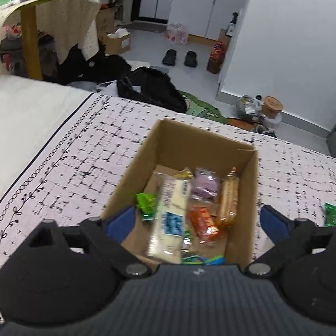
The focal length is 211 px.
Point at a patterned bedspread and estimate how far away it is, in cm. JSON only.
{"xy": [59, 172], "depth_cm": 30.7}
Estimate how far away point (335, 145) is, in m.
1.315
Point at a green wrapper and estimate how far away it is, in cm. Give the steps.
Location: (146, 203)
Edges: (146, 193), (146, 221)
Size in pixels = 221 - 193 = 28 px
True size: about 3.9 cm
Depth = focal length * true size / size in pixels = 211 * 3.9 / 28 = 29.4 cm
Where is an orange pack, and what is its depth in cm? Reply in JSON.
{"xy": [204, 222], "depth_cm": 28.3}
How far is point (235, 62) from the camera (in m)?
1.230
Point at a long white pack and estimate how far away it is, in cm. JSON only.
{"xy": [172, 212], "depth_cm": 24.6}
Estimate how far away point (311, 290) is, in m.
0.045
